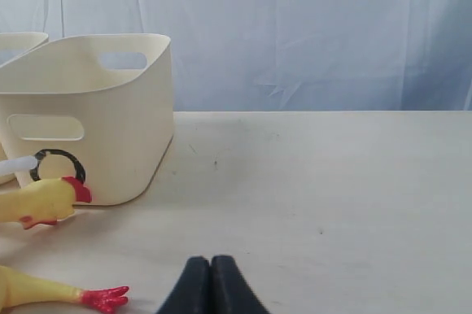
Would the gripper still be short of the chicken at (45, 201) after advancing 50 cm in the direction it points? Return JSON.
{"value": false}
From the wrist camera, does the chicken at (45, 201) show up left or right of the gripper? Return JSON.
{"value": "left"}
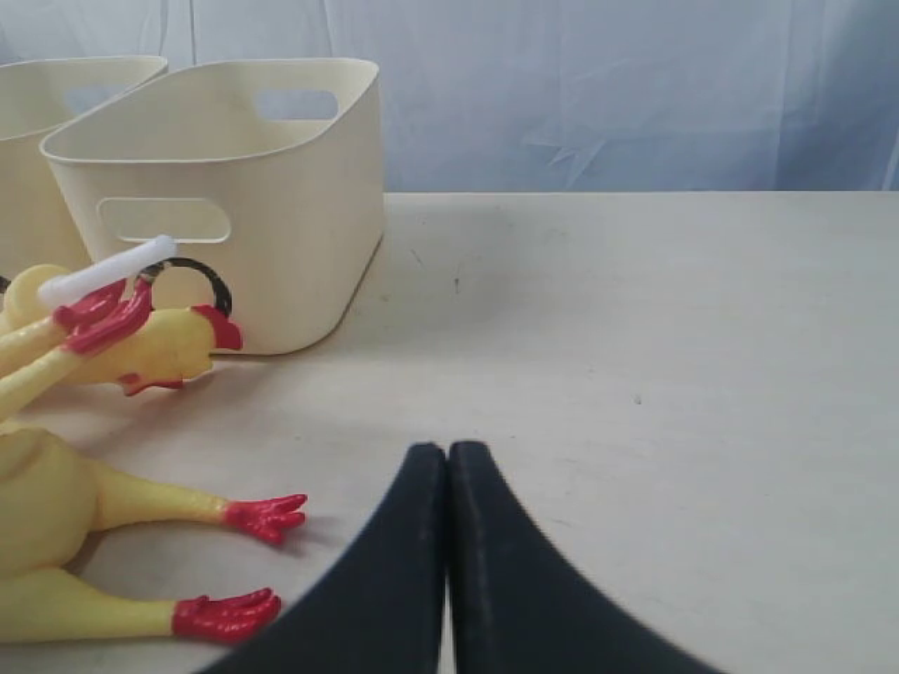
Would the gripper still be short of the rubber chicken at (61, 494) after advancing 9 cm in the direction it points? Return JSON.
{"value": true}
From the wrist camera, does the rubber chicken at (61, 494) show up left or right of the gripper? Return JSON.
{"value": "left"}
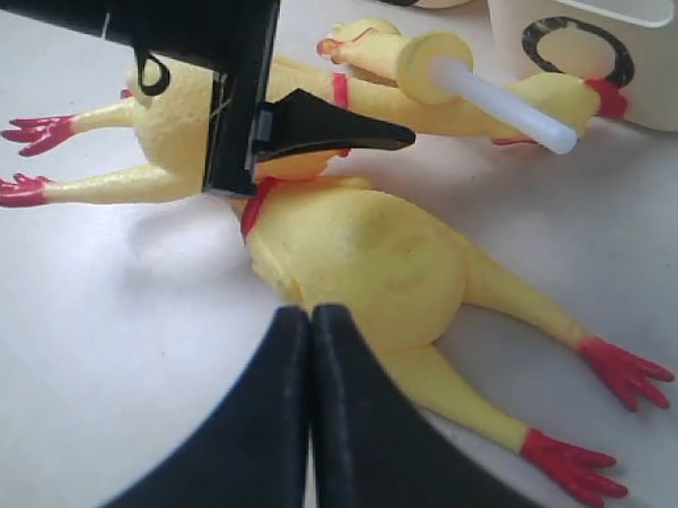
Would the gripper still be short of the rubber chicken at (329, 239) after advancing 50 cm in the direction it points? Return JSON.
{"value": false}
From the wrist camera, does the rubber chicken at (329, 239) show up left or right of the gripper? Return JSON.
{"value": "right"}
